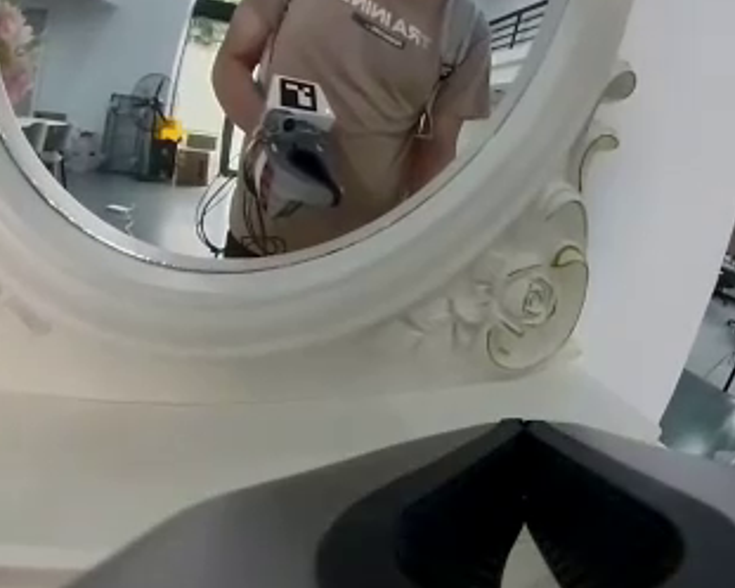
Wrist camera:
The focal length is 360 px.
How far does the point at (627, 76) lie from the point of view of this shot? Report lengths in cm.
21.2 cm.
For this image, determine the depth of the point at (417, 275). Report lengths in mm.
252 mm.
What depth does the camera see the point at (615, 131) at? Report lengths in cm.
23.9 cm.
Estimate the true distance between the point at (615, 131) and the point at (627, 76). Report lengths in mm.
51 mm.
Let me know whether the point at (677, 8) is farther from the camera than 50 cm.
No.
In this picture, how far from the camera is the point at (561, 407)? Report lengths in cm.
30.3 cm.
